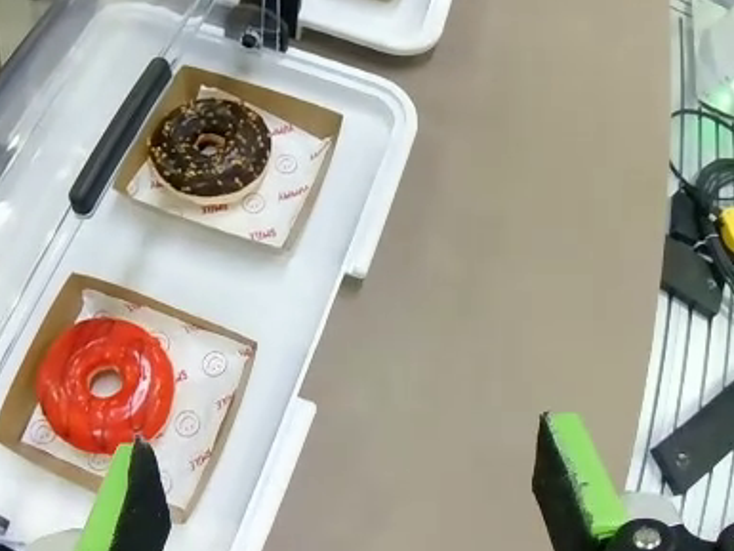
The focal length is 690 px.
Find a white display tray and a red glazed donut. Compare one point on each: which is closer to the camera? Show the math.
White display tray: pixel (264, 294), depth ≈ 50.5 cm
Red glazed donut: pixel (94, 424), depth ≈ 42.2 cm
Compare the depths: 42.2 < 50.5
Closer to the camera: red glazed donut
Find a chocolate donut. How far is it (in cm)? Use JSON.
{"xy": [208, 151], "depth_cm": 52.4}
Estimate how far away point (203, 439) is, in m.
0.448
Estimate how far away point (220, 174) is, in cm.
51.4
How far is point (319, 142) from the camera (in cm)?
57.1
